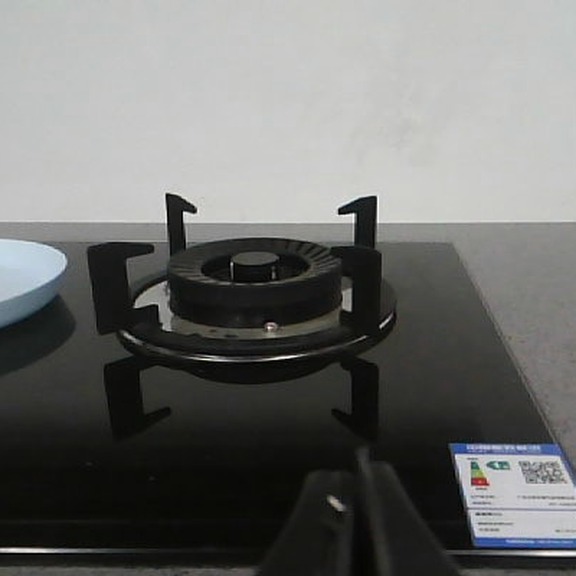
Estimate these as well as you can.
In the approach direction, what's the distance between the fingertips and the blue-edged label @ (526, 497)?
Answer:
12.8 centimeters
Is the blue-edged label @ (526, 497) sitting left or right of the fingertips?
Answer:
Right
